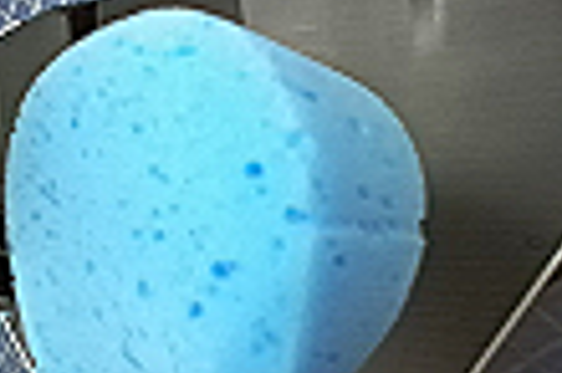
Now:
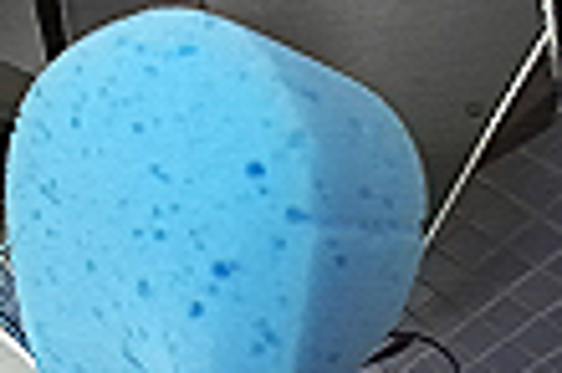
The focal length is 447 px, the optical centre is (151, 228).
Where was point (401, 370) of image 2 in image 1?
out of view
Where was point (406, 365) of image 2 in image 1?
out of view
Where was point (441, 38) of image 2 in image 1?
[497, 167]
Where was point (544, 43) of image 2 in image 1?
out of view
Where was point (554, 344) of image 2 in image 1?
out of view
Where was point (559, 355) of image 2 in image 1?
out of view
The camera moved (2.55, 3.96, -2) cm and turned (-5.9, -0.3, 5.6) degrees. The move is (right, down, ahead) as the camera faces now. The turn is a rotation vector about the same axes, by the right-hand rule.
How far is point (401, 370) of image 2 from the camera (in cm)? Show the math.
Same point in image 1: out of view, so can't triangulate
Depth ≈ 72.6 cm
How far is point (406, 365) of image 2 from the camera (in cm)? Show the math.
Same point in image 1: out of view, so can't triangulate
Depth ≈ 71.8 cm
